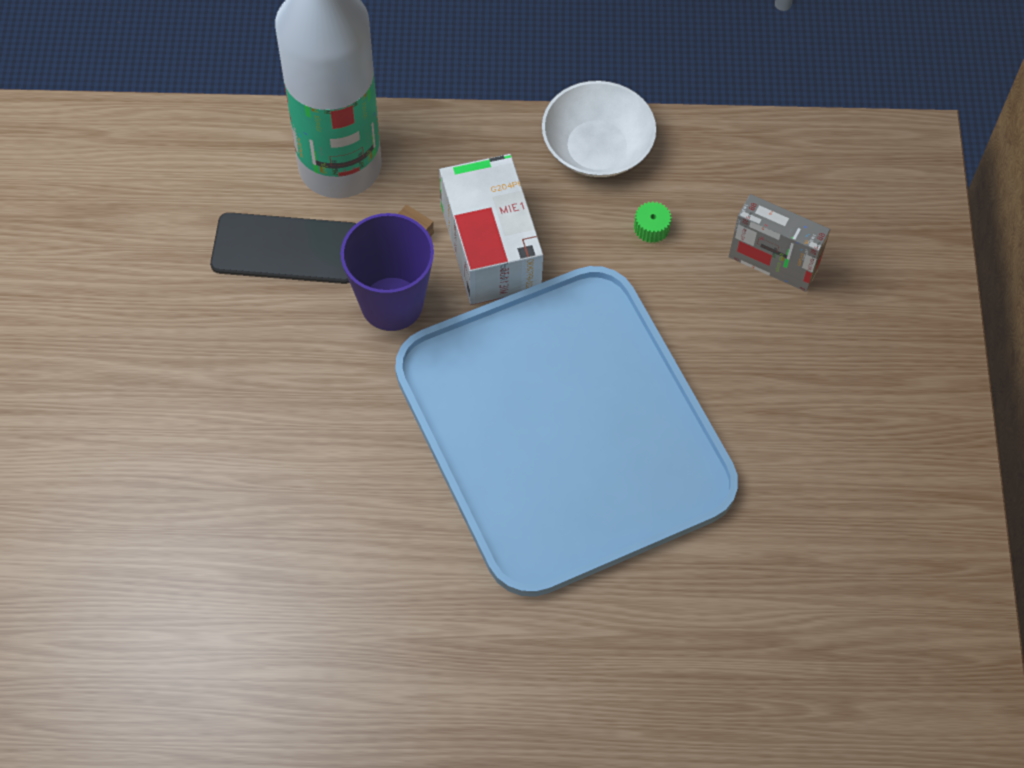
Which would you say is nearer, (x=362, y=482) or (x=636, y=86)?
(x=362, y=482)

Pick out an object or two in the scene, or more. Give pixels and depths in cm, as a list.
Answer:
- phone (280, 247): 185.0 cm

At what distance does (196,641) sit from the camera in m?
1.663

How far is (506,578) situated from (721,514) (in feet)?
0.707

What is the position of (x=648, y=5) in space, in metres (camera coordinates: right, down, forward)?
(0.230, -0.637, 3.048)

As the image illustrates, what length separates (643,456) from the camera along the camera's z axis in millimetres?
1752

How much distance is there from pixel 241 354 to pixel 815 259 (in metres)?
0.576

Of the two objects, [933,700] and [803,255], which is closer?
[933,700]

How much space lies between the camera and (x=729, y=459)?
1740 millimetres

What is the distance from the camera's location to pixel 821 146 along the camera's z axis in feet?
6.321

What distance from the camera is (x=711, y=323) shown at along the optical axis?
5.987 feet

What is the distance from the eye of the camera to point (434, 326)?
1803mm

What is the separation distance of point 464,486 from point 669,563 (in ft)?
0.684

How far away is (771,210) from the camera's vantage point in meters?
1.793

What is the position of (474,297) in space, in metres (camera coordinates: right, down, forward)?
(-0.038, -0.087, 1.818)

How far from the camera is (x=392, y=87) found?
296.3cm

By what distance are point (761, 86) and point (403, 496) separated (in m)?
1.469

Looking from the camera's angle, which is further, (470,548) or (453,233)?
(453,233)
